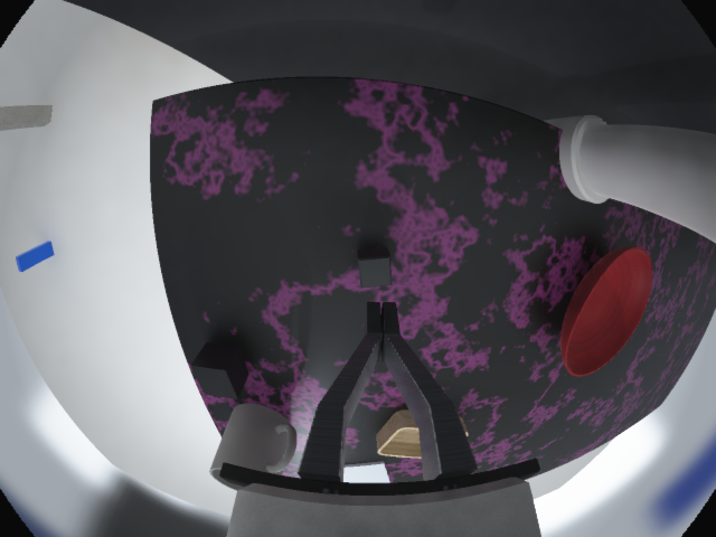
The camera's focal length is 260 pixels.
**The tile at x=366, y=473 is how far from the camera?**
0.360 metres.

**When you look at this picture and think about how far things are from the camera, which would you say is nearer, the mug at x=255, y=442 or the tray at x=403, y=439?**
The mug.

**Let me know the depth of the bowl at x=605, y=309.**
0.243 metres.

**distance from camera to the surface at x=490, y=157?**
0.185 metres.

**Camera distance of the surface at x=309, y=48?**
0.221 metres.

